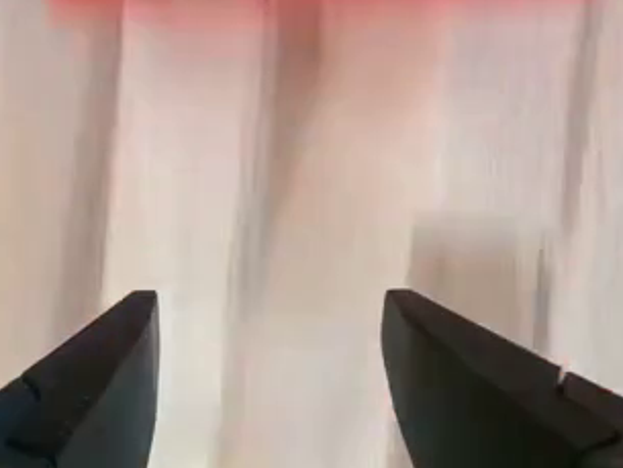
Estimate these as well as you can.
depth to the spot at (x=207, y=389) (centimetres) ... 20
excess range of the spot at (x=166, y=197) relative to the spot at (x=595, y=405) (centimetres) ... 12
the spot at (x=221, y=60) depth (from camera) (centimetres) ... 19
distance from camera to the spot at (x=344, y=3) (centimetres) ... 19
